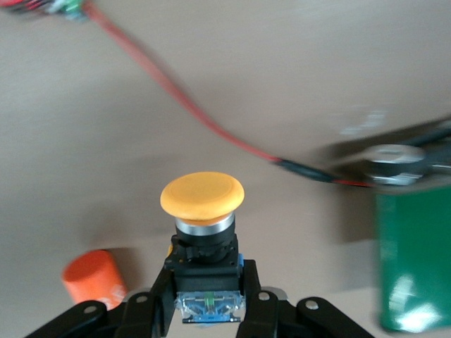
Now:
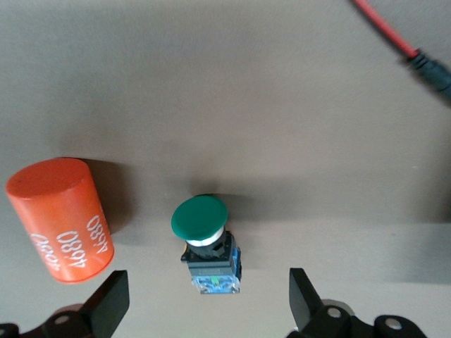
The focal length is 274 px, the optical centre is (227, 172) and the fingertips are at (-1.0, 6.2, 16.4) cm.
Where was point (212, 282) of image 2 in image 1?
[204, 304]
